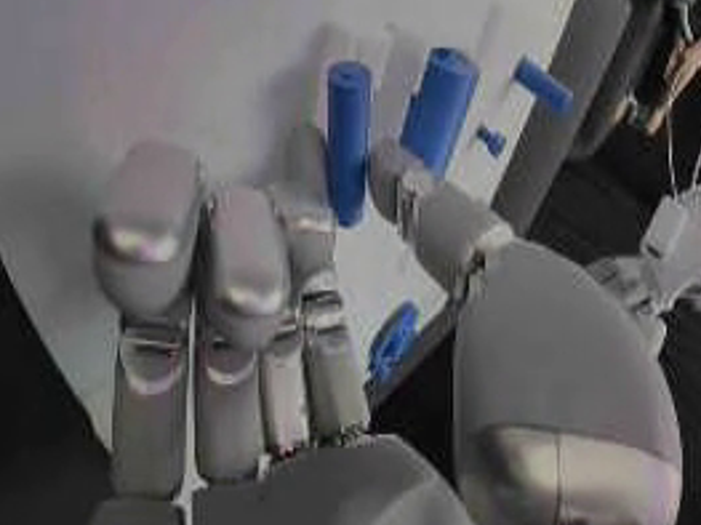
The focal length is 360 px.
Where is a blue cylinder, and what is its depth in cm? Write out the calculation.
Pixel: (435, 115)
Opposite edges: (414, 101), (462, 118)
Span in the image = √((462 - 414)² + (118 - 101)²) = 51 px
True span ≈ 2.2 cm
Depth = focal length · true span / span in the image = 360 · 2.2 / 51 = 15.5 cm
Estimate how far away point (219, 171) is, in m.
0.117
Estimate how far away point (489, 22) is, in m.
0.186
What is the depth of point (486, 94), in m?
0.226
